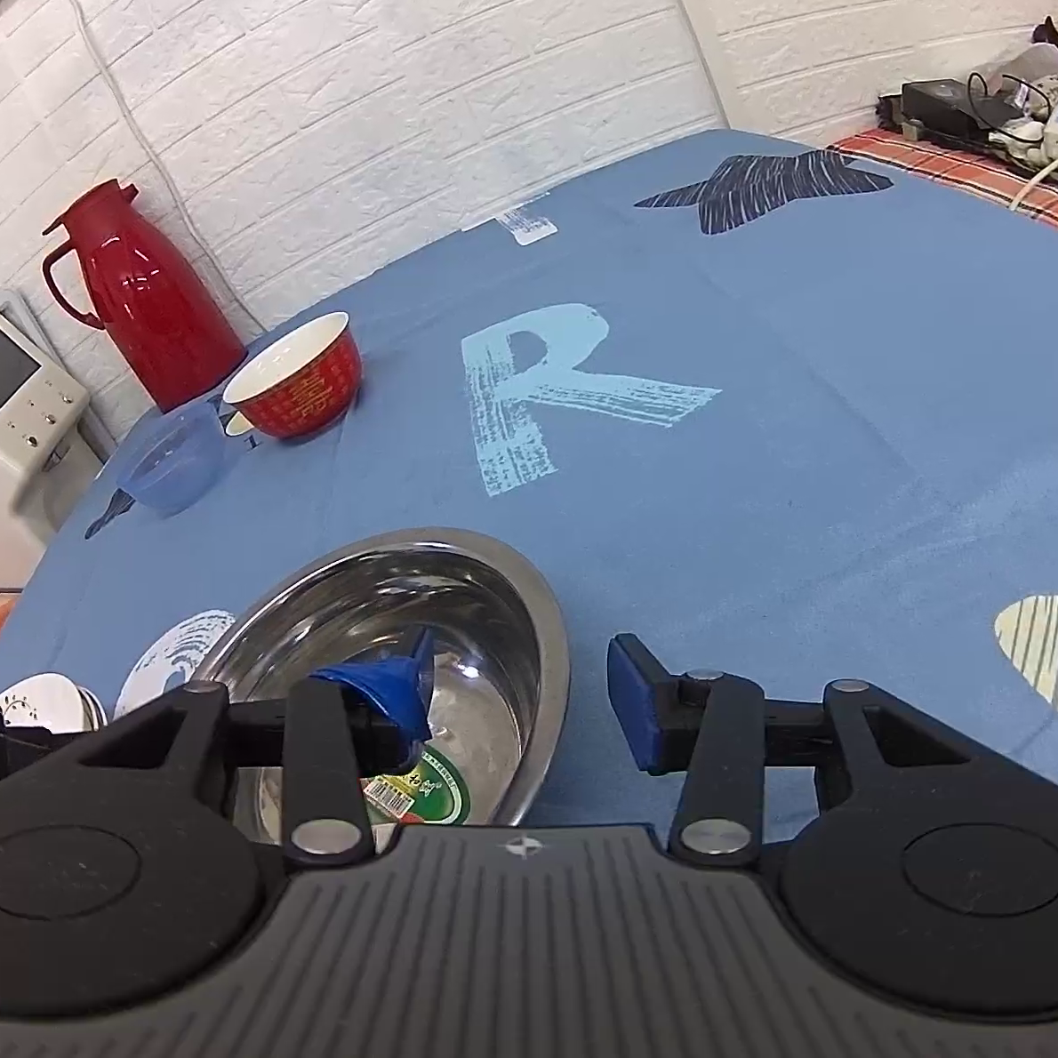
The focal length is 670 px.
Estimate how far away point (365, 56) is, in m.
0.66
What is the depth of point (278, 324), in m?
0.83
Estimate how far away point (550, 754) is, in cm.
13.2
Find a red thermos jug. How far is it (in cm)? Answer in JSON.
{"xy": [154, 305], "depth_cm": 68.6}
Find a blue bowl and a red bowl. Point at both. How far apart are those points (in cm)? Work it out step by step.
Blue bowl: pixel (173, 469), depth: about 44.4 cm
Red bowl: pixel (297, 385), depth: about 41.8 cm
Gap in the image plane: about 12.4 cm
Depth gap = 44.4 - 41.8 = 2.6 cm
Distance = sqrt(gap in the image plane^2 + depth gap^2) = sqrt(12.4^2 + 2.6^2) = 12.7 cm
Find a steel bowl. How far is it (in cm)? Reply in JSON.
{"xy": [490, 610], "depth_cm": 19.2}
